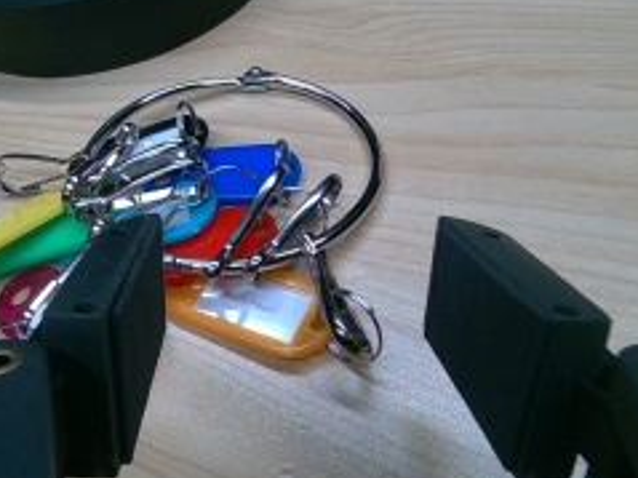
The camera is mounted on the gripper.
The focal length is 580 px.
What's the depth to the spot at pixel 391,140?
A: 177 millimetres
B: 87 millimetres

A: 177 millimetres

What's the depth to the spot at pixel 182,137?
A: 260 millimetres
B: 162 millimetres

B: 162 millimetres

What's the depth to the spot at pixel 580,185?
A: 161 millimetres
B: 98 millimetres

A: 161 millimetres

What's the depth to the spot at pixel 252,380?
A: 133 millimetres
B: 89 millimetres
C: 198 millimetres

A: 133 millimetres

